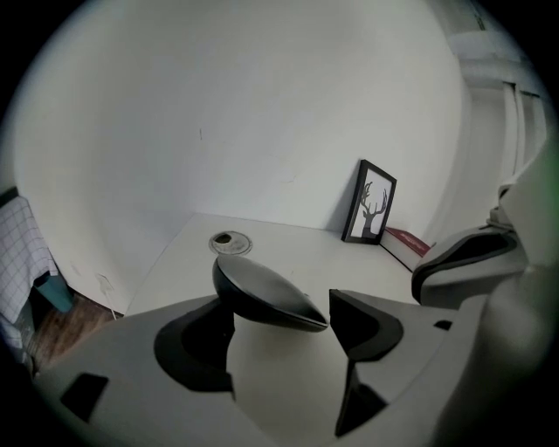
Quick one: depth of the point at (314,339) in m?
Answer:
0.103m.
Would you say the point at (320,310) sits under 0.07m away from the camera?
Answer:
No.
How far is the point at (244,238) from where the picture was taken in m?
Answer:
0.220m.
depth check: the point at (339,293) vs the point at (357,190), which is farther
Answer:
The point at (357,190).
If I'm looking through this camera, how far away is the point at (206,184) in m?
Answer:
0.233m.
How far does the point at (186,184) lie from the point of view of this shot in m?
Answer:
0.223m.
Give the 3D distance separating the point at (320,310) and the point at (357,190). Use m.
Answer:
0.268m.
